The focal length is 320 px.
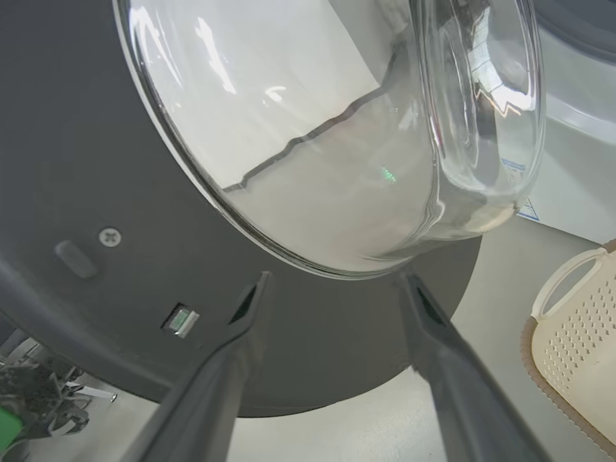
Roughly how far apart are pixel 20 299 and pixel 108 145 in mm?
73

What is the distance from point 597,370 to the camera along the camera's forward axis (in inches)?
14.90

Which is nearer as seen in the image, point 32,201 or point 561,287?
point 32,201

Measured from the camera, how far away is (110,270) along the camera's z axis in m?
0.144

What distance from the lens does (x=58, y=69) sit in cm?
13.7

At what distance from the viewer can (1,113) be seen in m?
0.126

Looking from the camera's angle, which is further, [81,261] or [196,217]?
[196,217]

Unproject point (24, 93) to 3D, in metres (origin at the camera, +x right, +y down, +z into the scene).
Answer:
(-0.117, -0.057, 0.130)

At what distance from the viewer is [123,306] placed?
14.7 centimetres

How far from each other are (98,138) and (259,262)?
0.096 m

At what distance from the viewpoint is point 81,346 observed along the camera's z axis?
0.451 feet

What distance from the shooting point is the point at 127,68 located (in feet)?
0.493

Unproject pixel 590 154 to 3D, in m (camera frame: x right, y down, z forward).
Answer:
(0.324, -0.087, 0.334)

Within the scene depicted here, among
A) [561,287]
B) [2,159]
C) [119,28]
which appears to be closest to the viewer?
[2,159]

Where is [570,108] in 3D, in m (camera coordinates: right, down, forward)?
(0.292, -0.137, 0.326)

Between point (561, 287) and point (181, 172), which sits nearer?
point (181, 172)

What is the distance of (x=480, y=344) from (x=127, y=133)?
55.4 cm

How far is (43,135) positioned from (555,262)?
0.655 metres

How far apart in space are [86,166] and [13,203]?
1.19 inches

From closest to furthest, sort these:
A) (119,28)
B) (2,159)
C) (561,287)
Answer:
(2,159)
(119,28)
(561,287)

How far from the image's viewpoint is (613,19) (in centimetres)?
28.0

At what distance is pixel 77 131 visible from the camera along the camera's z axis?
0.140m

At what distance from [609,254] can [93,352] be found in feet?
1.583
